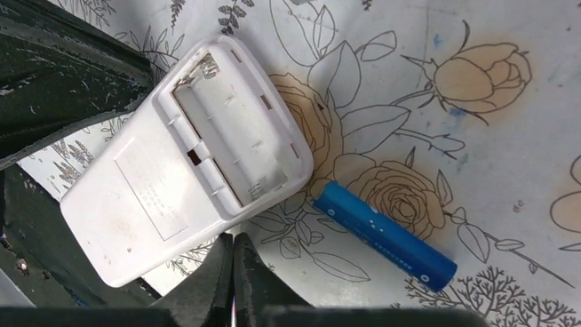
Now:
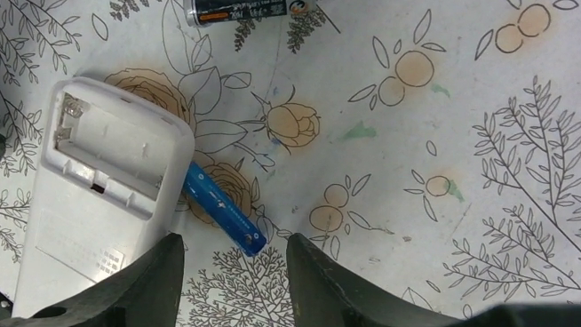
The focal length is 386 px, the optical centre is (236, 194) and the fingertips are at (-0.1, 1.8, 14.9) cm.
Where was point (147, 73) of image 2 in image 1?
[271, 79]
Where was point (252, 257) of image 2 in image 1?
[463, 284]
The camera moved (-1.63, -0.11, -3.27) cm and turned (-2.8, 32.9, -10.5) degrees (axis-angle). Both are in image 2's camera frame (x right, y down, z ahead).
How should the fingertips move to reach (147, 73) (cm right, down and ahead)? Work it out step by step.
In image 1: (271, 79)
Lens distortion: small
With the camera's turn undone = (271, 79) rotated by (2.8, -32.9, 10.5) degrees = (60, 31)
Parallax in x = 60 - 147 = -87 px
Pixels from centre = 60 - 236 = -176 px
Depth = (focal length * move right - pixels from centre * move ahead) / parallax = (386 * (-1.63) - (-176) * (-3.27)) / (-87) = (-629.18 - 575.52) / (-87) = -1204.7 / (-87) = 13.8 cm
Right of the camera = (x - centre x) * depth / focal length = (147 - 236) * 13.8 / 386 = -3.2 cm
Down from the camera = (y - centre y) * depth / focal length = (73 - 194) * 13.8 / 386 = -4.3 cm
From the fingertips = (right, down, depth) - fingertips = (-3.2, -4.3, 13.8) - (-0.1, 1.8, 14.9) = (-3.1, -6.1, -1.1) cm
If I closed now, would that point be between the fingertips? no
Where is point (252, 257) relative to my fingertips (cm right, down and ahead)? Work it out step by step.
In image 1: (463, 284)
Lens distortion: small
With the camera's turn undone = (463, 284) rotated by (2.8, -32.9, 10.5) degrees = (205, 269)
Parallax in x = 205 - 252 = -47 px
Pixels from centre = 205 - 236 = -31 px
Depth = (focal length * move right - pixels from centre * move ahead) / parallax = (386 * (-1.63) - (-31) * (-3.27)) / (-47) = (-629.18 - 101.37) / (-47) = -730.55 / (-47) = 15.5 cm
Right of the camera = (x - centre x) * depth / focal length = (252 - 236) * 15.5 / 386 = 0.6 cm
Down from the camera = (y - centre y) * depth / focal length = (257 - 194) * 15.5 / 386 = 2.5 cm
From the fingertips = (right, down, depth) - fingertips = (0.6, 2.5, 15.5) - (-0.1, 1.8, 14.9) = (0.7, 0.7, 0.6) cm
If I closed now, would that point be between the fingertips? yes
